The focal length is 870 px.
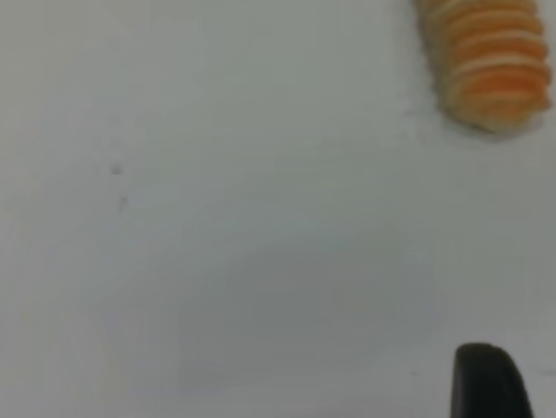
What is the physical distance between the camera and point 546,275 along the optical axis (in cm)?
44.2

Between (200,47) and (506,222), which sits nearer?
(506,222)

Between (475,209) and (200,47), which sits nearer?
(475,209)

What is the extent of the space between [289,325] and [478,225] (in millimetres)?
113

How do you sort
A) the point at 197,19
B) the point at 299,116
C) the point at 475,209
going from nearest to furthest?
the point at 475,209
the point at 299,116
the point at 197,19

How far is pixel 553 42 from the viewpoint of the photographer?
20.06 inches

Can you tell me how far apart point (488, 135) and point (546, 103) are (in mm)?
38

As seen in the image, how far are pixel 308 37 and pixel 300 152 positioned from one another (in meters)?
0.081

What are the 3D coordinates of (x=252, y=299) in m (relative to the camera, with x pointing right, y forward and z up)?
(-0.013, 0.454, -0.047)

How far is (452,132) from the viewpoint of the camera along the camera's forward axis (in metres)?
0.489

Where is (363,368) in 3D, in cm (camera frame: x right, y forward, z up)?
(4.2, 43.0, -7.9)

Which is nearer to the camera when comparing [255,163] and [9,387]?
[9,387]

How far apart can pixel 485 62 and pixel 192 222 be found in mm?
179

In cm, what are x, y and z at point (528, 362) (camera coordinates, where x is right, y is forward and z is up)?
(12.2, 42.2, -7.5)

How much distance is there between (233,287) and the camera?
0.459 meters

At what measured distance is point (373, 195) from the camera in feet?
1.559

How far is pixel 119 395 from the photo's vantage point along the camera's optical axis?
43.8cm

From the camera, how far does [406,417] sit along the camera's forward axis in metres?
0.417

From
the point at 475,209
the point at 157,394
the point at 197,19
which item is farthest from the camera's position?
the point at 197,19

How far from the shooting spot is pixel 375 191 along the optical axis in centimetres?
47.6

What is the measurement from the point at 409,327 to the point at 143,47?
9.43 inches

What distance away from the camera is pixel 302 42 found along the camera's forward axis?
1.737 feet

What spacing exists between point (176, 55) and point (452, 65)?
0.553ft
